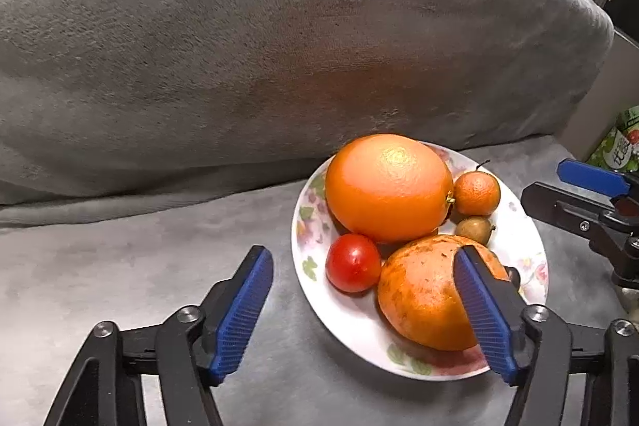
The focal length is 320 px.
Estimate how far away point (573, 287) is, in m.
0.221
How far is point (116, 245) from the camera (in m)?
0.160
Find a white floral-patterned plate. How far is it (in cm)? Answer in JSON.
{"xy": [353, 319], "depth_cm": 15.5}
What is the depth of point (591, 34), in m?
0.272
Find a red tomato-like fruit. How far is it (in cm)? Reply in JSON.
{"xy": [353, 261], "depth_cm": 15.6}
